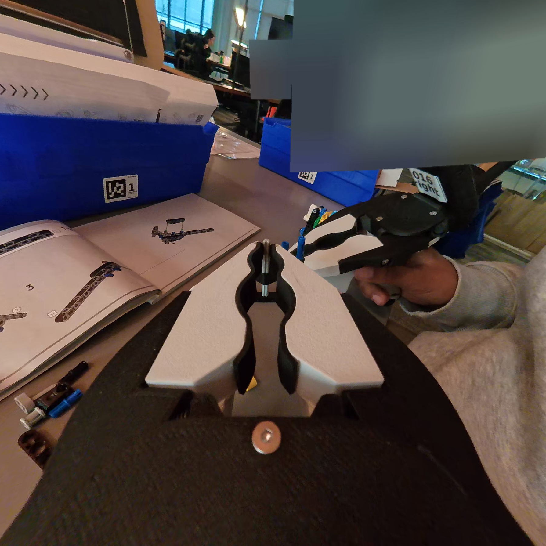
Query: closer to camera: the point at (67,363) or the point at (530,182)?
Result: point at (67,363)
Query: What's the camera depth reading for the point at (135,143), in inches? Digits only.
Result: 10.2
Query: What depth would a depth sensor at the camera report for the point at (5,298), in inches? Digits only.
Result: 6.4
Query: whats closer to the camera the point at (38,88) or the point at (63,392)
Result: point at (63,392)
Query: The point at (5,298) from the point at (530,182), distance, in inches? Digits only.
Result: 212.6
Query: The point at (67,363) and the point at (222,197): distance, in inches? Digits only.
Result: 12.4
